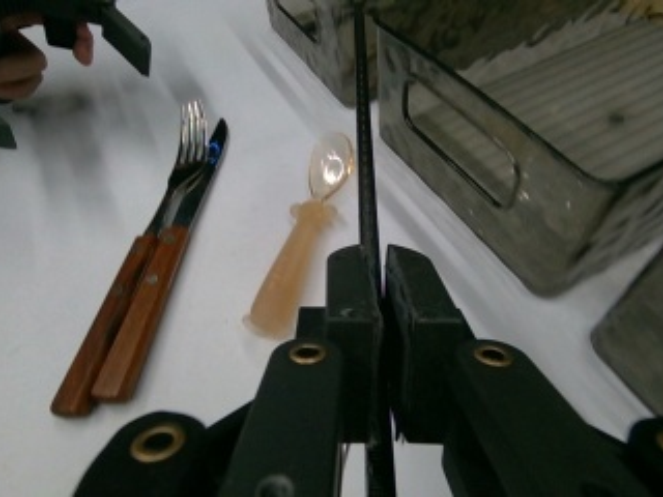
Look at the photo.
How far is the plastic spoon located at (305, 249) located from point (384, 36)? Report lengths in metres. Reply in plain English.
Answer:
About 0.115 meters.
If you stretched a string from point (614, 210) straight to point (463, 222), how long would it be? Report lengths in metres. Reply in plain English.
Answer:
It comes to 0.085 meters.
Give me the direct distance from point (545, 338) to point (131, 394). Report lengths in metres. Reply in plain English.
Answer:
Close to 0.184 meters.
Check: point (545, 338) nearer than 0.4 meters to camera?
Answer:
yes
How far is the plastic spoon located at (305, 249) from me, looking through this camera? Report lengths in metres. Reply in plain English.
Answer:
0.229 meters.
